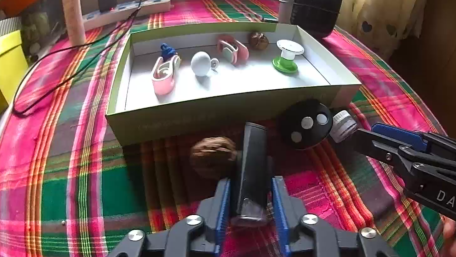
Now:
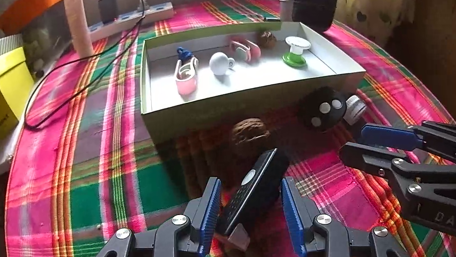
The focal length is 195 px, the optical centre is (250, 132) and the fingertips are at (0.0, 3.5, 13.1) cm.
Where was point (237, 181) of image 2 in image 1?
[194, 197]
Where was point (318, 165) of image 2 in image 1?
[294, 186]
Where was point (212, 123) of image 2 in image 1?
[185, 130]
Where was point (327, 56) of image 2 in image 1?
[322, 64]
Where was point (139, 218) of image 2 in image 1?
[99, 220]
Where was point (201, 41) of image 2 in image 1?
[187, 38]
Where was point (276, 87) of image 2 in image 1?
[260, 95]
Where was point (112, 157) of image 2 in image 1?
[82, 154]
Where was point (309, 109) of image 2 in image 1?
[290, 122]
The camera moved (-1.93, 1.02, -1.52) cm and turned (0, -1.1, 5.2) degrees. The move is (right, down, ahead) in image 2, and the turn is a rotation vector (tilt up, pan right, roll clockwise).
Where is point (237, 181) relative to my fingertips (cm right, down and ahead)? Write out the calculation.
In image 1: (194, 197)
Lens distortion: small
Corrected for the turn = (194, 197) rotated by (0, 1.1, -5.2) degrees = (204, 201)
Disparity in x = 204 - 237 = -33 px
Pixels from centre = 204 - 250 = -46 px
Depth = (focal length * move right - pixels from centre * move ahead) / disparity = (195 * (-1.93) - (-46) * (-1.52)) / (-33) = (-376.35 - 69.92) / (-33) = -446.27 / (-33) = 13.5 cm
Right of the camera = (x - centre x) * depth / focal length = (237 - 250) * 13.5 / 195 = -0.9 cm
Down from the camera = (y - centre y) * depth / focal length = (181 - 132) * 13.5 / 195 = 3.4 cm
Offset = (right, down, depth) - fingertips = (-0.9, 3.4, 13.5) - (0.0, 3.5, 13.1) = (-0.9, -0.1, 0.4) cm
Between the fingers? yes
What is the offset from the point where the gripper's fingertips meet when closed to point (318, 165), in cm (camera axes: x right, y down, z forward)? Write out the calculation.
In image 1: (294, 186)
Lens distortion: too large to triangulate
Depth by eye ≈ 15.2 cm
Right of the camera ≈ 5.6 cm
Down from the camera ≈ 2.7 cm
Offset = (right, down, depth) - fingertips = (5.6, 2.7, 15.2) - (0.0, 3.5, 13.1) = (5.6, -0.8, 2.1) cm
Between the fingers? no
